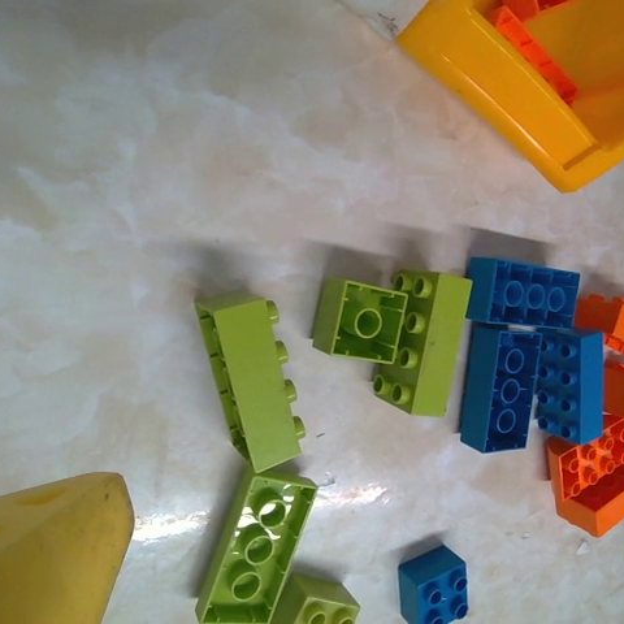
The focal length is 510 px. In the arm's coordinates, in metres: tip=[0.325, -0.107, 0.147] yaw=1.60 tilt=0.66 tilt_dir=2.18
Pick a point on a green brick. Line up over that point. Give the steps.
Green brick: pixel (247, 356)
Spot straight below the gripper: (217, 380)
Offset right in the picture ≈ 0.008 m
Offset up in the picture ≈ 0.010 m
Picture right, in the arm's axes = (cos(yaw), sin(yaw)) = (cos(1.60), sin(1.60)) = (-0.029, 1.000)
Picture up, in the arm's axes = (-sin(yaw), cos(yaw)) = (-1.000, -0.029)
Move = offset right * picture right + offset up * picture up = 0.008 * (-0.029, 1.000) + 0.010 * (-1.000, -0.029) = (-0.010, 0.008) m
Goal = tip + move = (0.325, -0.107) + (-0.010, 0.008) = (0.315, -0.099) m
Distance to move = sqrt((-0.010)^2 + 0.008^2) = 0.013 m
Lined up before the move (within 0.02 m)? 0.013 < 0.02, so yes
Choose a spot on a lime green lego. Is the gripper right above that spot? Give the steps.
Lime green lego: pixel (415, 384)
Spot straight below the gripper: (217, 380)
Offset right in the picture ≈ 0.083 m
Offset up in the picture ≈ -0.009 m
Picture right, in the arm's axes = (cos(yaw), sin(yaw)) = (cos(1.60), sin(1.60)) = (-0.029, 1.000)
Picture up, in the arm's axes = (-sin(yaw), cos(yaw)) = (-1.000, -0.029)
Move = offset right * picture right + offset up * picture up = 0.083 * (-0.029, 1.000) + (-0.009) * (-1.000, -0.029) = (0.007, 0.083) m
Goal = tip + move = (0.325, -0.107) + (0.007, 0.083) = (0.332, -0.024) m
Distance to move = sqrt(0.007^2 + 0.083^2) = 0.083 m
Lined up (within 0.02 m)? 0.083 >= 0.02, so no
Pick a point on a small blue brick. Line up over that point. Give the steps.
Small blue brick: pixel (432, 579)
Spot straight below the gripper: (217, 380)
Offset right in the picture ≈ 0.107 m
Offset up in the picture ≈ -0.118 m
Picture right, in the arm's axes = (cos(yaw), sin(yaw)) = (cos(1.60), sin(1.60)) = (-0.029, 1.000)
Picture up, in the arm's axes = (-sin(yaw), cos(yaw)) = (-1.000, -0.029)
Move = offset right * picture right + offset up * picture up = 0.107 * (-0.029, 1.000) + (-0.118) * (-1.000, -0.029) = (0.115, 0.110) m
Goal = tip + move = (0.325, -0.107) + (0.115, 0.110) = (0.440, 0.003) m
Distance to move = sqrt(0.115^2 + 0.110^2) = 0.159 m
Lined up before the move (within 0.02 m)? 0.159 >= 0.02, so no
